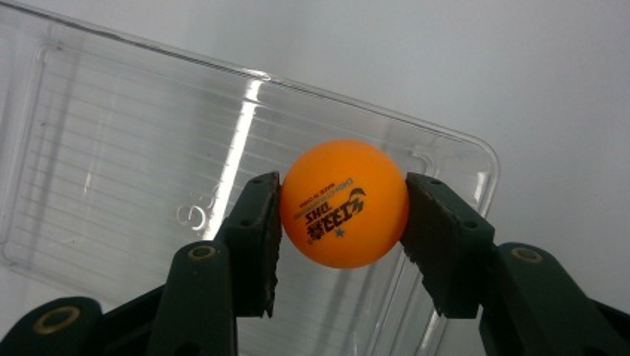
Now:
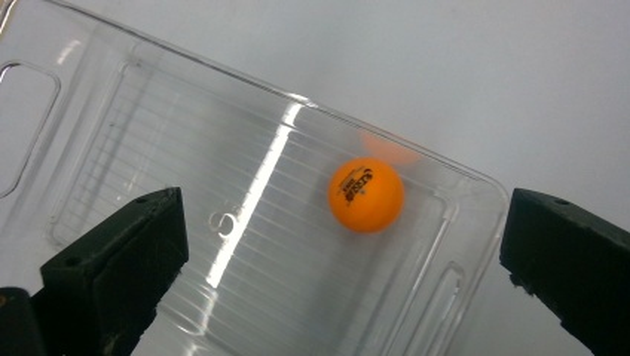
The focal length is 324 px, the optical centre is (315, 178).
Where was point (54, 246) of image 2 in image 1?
[9, 267]
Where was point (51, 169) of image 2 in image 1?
out of view
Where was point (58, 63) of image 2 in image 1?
out of view
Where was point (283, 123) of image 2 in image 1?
[245, 99]
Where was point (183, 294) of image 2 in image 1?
hidden
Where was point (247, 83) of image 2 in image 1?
[195, 58]
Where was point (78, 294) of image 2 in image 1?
on the gripper
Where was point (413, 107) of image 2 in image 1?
[384, 65]
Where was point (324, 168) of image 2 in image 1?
[296, 143]
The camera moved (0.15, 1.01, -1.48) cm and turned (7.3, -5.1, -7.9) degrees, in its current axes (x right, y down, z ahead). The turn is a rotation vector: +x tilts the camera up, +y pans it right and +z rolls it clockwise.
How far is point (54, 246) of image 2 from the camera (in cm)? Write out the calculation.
In image 1: (9, 267)
Lens distortion: small
With the camera's turn undone = (9, 267) rotated by (-7.3, 5.1, 7.9) degrees = (39, 264)
Shift in y = 264 − 246 = 18 px
Pixels from centre = 264 − 178 = 86 px
Depth = (focal length × move down − pixels from centre × move ahead) ÷ shift = (324 × 1.01 − 86 × (-1.48)) ÷ 18 = (327.24 − (-127.28)) ÷ 18 = 454.52 ÷ 18 = 25.3 cm
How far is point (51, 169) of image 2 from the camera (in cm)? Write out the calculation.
In image 1: out of view, so can't triangulate
Depth by eye ≈ 25.2 cm
